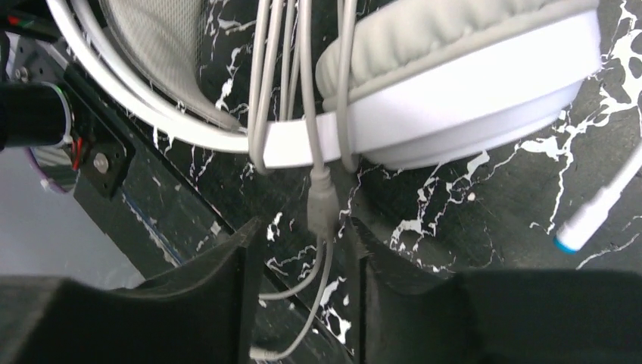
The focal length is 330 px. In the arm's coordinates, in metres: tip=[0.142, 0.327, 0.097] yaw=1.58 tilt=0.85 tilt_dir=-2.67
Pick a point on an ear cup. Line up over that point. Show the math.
Ear cup: at (420, 33)
Where the gripper would land: (363, 196)
Gap right in the picture ≈ 0.053 m
Gap up in the picture ≈ 0.069 m
Picture right, in the arm's axes = (cos(yaw), sin(yaw)) = (cos(1.58), sin(1.58)) = (-0.009, 1.000)
Picture up, in the arm's axes = (-sin(yaw), cos(yaw)) = (-1.000, -0.009)
Move = gap right · picture right + gap up · picture up = 0.053 · (-0.009, 1.000) + 0.069 · (-1.000, -0.009) = (-0.069, 0.052) m
Goal = tip + move = (0.142, 0.327) + (-0.069, 0.052) = (0.073, 0.379) m
Length of the move = √((-0.069)² + 0.052²) = 0.086 m
Lined up already (within 0.02 m)? 0.086 ≥ 0.02, so no
